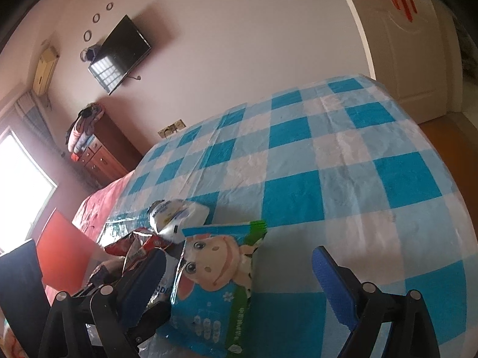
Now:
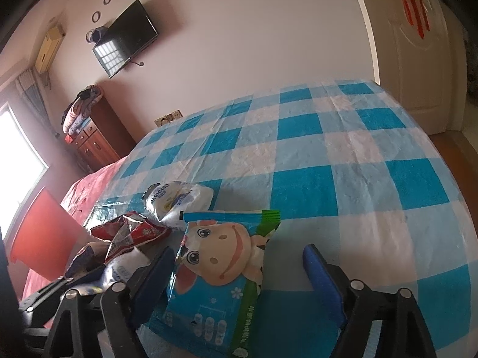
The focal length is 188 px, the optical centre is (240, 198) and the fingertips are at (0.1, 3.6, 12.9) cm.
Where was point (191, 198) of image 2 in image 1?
[186, 214]
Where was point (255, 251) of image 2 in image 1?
[243, 259]
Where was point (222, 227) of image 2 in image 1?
[214, 240]
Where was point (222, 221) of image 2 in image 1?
[215, 234]
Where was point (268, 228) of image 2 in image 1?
[255, 237]
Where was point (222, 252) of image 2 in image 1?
[215, 262]
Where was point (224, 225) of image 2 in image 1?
[216, 237]
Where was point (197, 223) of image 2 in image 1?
[193, 237]
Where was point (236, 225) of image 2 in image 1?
[227, 237]
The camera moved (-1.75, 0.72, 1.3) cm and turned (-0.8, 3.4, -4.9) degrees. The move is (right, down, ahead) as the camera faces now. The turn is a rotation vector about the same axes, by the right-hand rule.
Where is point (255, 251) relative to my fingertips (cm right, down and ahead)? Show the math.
Match in image 1: (243, 259)
Lens distortion: small
Without the rotation = (243, 259) rotated by (0.8, -3.4, 4.9) degrees = (227, 256)
Shift in x = 227 - 255 = -28 px
Pixels from centre = 227 - 240 = -13 px
Depth = (focal length × move right - pixels from centre × move ahead) / shift = (188 × (-1.75) - (-13) × 1.3) / (-28) = (-329 - (-16.9)) / (-28) = -312.1 / (-28) = 11.1 cm
Right of the camera ≈ 0.9 cm
Down from the camera ≈ 3.3 cm
From the fingertips = (right, down, depth) - fingertips = (0.9, 3.3, 11.1) - (0.1, 3.6, 12.9) = (0.8, -0.3, -1.8) cm
If I closed now, would that point be between the fingertips? yes
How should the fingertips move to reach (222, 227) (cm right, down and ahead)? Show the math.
Match in image 1: (214, 240)
Lens distortion: small
Without the rotation = (214, 240) rotated by (0.8, -3.4, 4.9) degrees = (199, 235)
Shift in x = 199 - 222 = -23 px
Pixels from centre = 199 - 240 = -41 px
Depth = (focal length × move right - pixels from centre × move ahead) / shift = (188 × (-1.75) - (-41) × 1.3) / (-23) = (-329 - (-53.3)) / (-23) = -275.7 / (-23) = 12.0 cm
Right of the camera = (x - centre x) × depth / focal length = (222 - 240) × 12.0 / 188 = -1.1 cm
Down from the camera = (y - centre y) × depth / focal length = (227 - 198) × 12.0 / 188 = 1.9 cm
From the fingertips = (right, down, depth) - fingertips = (-1.1, 1.9, 12.0) - (0.1, 3.6, 12.9) = (-1.2, -1.7, -0.9) cm
If I closed now, would that point be between the fingertips? no
